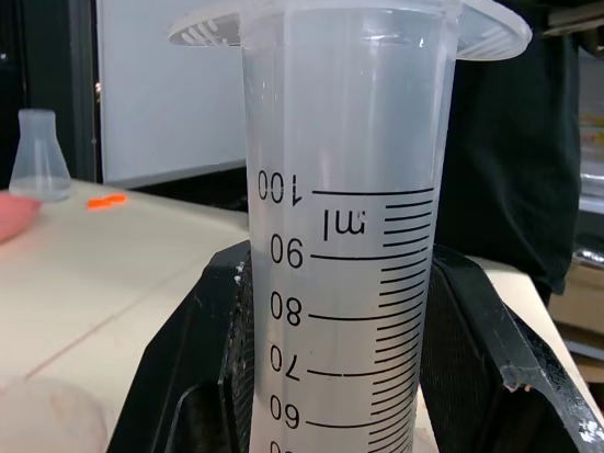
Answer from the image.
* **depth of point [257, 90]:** 2.8 in.
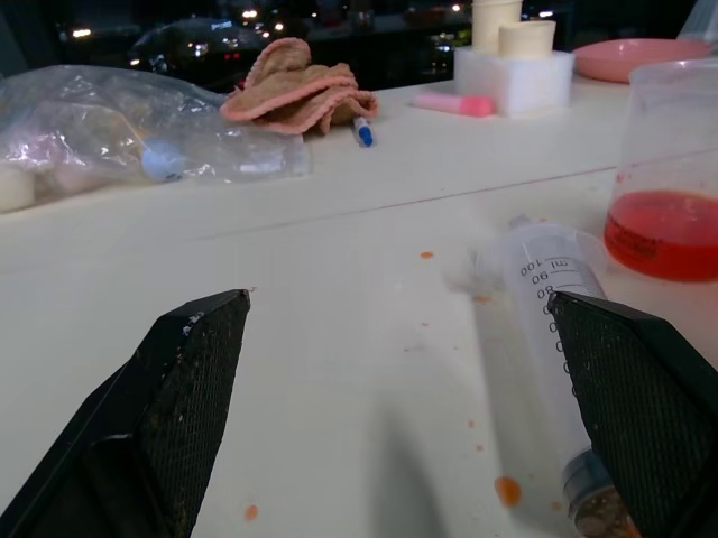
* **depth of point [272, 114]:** 19.3 in.
